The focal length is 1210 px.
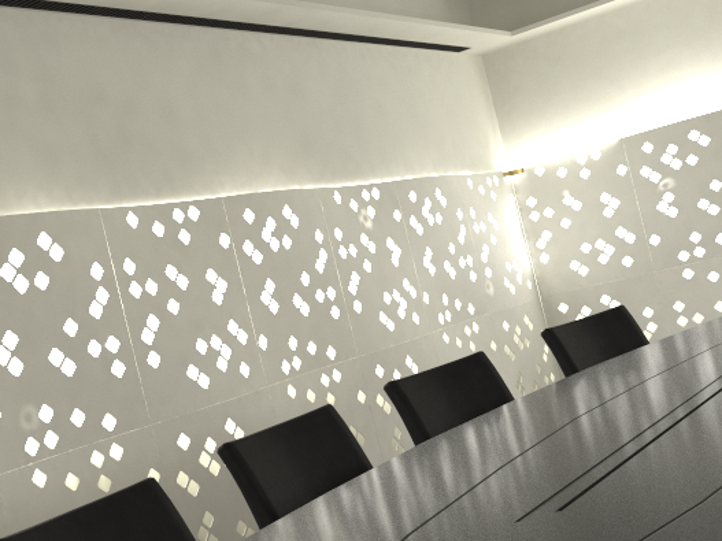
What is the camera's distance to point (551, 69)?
607cm

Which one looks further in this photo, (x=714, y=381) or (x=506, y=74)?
(x=506, y=74)

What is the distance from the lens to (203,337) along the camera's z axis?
3.80 m

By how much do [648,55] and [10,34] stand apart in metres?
3.35

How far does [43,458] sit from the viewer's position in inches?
125

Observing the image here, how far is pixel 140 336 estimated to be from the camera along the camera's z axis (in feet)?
11.7

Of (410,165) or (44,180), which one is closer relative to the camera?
(44,180)

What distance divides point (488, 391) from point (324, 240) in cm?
141

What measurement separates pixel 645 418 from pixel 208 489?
185 centimetres

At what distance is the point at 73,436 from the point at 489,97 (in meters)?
3.53

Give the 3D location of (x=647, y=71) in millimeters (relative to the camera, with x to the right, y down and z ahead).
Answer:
(1363, -945, 5831)

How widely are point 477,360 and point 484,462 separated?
123 cm

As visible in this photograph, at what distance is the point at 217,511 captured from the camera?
3.69m

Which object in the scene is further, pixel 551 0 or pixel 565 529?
pixel 551 0

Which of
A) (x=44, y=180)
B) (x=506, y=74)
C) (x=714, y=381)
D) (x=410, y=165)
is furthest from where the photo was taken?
(x=506, y=74)

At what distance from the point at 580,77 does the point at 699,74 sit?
1.91 ft

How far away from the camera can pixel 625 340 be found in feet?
12.5

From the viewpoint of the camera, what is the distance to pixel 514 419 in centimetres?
254

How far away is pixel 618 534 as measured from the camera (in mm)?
1374

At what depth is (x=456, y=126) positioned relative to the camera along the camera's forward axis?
5833mm

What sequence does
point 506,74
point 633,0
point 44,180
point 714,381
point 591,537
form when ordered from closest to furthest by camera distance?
point 591,537
point 714,381
point 44,180
point 633,0
point 506,74

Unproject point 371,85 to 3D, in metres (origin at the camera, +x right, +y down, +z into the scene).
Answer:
(0.05, -0.79, 5.21)

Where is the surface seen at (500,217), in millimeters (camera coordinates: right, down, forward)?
(676, -258, 5905)
